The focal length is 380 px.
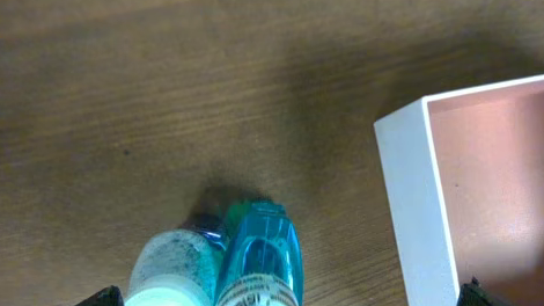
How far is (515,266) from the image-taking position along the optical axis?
0.291 m

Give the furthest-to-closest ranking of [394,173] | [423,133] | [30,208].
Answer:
[30,208]
[394,173]
[423,133]

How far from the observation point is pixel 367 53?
306 millimetres

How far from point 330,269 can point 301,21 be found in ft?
0.655

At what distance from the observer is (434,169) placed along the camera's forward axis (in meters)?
0.203

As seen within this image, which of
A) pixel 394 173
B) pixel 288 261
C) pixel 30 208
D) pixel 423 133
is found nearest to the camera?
pixel 288 261

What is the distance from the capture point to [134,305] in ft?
0.523

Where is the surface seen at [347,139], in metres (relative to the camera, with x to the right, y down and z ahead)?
(0.061, -0.010, 0.300)

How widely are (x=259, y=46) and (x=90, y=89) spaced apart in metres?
0.136

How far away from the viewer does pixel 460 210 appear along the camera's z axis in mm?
295

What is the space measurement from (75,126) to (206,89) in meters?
0.104

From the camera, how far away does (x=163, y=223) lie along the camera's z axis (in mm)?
293

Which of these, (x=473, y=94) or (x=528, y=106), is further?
(x=528, y=106)

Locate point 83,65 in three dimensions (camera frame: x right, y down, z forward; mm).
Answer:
(-145, -67, 303)

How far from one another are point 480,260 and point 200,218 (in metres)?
0.229

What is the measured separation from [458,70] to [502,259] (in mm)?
160

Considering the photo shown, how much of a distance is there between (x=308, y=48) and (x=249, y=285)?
0.223 metres

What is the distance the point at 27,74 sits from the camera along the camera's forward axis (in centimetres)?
30.3

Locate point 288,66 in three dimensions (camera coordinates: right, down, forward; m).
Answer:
(0.014, -0.069, 0.304)

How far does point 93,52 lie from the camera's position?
0.304 m

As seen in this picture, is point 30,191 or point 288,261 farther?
point 30,191

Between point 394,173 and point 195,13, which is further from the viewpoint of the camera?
point 195,13

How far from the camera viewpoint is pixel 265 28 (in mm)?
307
